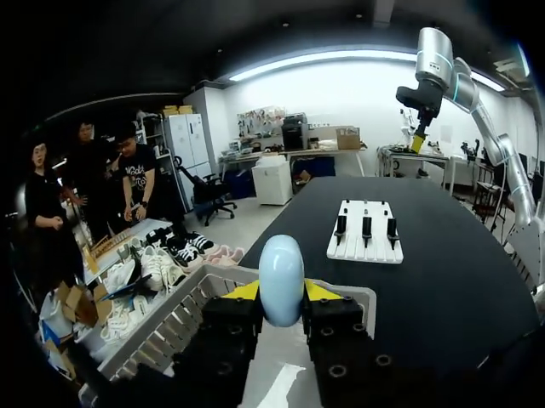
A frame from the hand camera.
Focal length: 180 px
The estimated depth of the surface at (366, 215) from the camera is 47 centimeters.
The estimated depth of the surface at (316, 311) from the camera is 7 centimeters.
Between the case at (281, 279) and the surface at (195, 154), the lens is nearest to the case at (281, 279).
A straight line from the case at (281, 279) to the surface at (316, 311) would be 2 centimeters long.
From the surface at (195, 154) to the surface at (179, 135) it is 53 centimeters.
